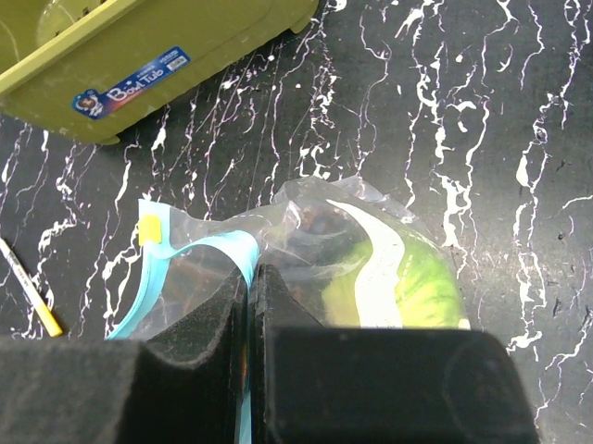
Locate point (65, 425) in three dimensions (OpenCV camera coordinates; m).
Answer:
(-0.017, 0.015, 0.029)

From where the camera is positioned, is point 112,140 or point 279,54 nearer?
point 279,54

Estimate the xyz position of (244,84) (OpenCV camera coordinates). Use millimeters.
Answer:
(-58, -150, 437)

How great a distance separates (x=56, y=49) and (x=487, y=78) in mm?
363

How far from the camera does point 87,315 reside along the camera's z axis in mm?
438

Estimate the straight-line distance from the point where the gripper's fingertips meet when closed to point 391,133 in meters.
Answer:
0.278

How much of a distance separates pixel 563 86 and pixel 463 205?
0.429 feet

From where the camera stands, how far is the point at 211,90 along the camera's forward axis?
1.467 feet

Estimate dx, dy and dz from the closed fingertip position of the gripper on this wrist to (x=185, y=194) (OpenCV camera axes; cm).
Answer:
(-10.4, -4.8, 28.4)

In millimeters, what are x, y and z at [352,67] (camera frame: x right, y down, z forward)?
(56, -155, 407)

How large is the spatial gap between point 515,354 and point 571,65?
249mm

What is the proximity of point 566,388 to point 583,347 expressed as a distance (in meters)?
0.034

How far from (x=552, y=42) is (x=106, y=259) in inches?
19.31

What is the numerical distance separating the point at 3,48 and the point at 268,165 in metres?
0.338

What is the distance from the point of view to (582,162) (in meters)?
0.339

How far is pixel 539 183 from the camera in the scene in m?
0.344

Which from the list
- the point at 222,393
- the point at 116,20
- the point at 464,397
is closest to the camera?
the point at 464,397

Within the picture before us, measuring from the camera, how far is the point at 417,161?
0.374 m

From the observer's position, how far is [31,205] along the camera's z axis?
1.605ft

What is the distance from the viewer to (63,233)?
0.468 m

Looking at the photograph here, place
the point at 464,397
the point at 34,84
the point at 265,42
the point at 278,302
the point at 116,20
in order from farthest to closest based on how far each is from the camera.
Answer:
the point at 265,42 → the point at 34,84 → the point at 116,20 → the point at 278,302 → the point at 464,397

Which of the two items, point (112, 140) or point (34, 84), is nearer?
point (34, 84)

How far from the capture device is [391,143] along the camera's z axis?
0.383 m

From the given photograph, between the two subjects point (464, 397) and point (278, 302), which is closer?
point (464, 397)

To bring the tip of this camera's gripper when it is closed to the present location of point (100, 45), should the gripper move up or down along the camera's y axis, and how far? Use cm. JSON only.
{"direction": "up", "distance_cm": 16.2}

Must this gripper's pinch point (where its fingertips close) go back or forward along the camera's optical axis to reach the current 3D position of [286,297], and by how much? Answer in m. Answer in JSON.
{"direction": "back", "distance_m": 0.038}

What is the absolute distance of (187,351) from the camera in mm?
72
